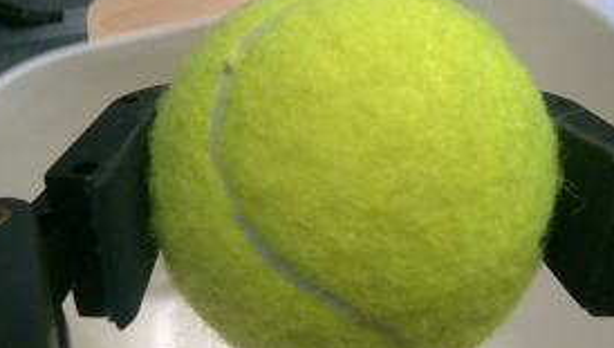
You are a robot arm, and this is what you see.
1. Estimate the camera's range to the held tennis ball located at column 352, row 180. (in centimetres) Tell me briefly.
5.0cm, roughly.
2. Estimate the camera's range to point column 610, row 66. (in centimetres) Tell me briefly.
13.8cm, roughly.
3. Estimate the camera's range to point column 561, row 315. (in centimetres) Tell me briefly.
20.7cm, roughly.
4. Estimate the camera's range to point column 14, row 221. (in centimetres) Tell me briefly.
7.2cm, roughly.
